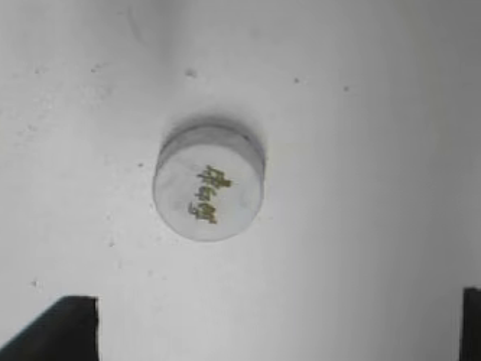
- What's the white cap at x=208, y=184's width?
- 1.1 inches
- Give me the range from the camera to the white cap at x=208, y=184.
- 7.1 inches
